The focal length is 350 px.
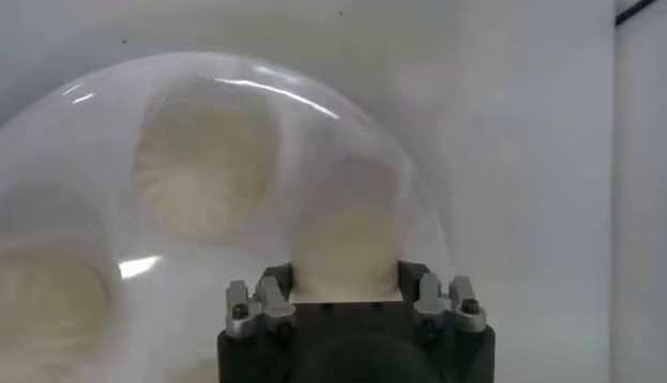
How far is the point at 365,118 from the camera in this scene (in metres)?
0.24

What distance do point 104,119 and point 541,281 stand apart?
337 millimetres

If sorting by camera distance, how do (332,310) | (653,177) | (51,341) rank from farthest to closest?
1. (653,177)
2. (51,341)
3. (332,310)

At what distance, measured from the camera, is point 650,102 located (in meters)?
0.29

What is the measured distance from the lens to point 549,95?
11.46 inches

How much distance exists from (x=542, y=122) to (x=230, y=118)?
247 mm

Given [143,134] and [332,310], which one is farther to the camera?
[143,134]

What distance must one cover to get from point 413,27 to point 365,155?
0.12m

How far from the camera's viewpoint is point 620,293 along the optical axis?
0.29m

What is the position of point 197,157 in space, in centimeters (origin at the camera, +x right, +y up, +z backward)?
(-9.1, 2.2, -23.6)

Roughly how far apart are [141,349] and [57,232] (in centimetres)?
9.1

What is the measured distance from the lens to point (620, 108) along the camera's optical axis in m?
0.30

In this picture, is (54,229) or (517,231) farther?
(517,231)

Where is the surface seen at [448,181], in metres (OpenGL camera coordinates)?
(0.089, 0.008, -0.273)

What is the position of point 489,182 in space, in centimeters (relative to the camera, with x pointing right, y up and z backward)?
(12.4, 0.7, -27.8)

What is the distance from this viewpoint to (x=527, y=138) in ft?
0.94

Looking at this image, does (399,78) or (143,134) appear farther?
(399,78)

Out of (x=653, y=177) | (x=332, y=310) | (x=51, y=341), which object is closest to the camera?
(x=332, y=310)

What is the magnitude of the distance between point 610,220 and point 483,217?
11.9 centimetres

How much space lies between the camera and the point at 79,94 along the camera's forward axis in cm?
21.1

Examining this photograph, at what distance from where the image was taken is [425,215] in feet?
0.82

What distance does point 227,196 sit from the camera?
0.788ft

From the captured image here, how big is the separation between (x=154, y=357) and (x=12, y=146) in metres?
0.15
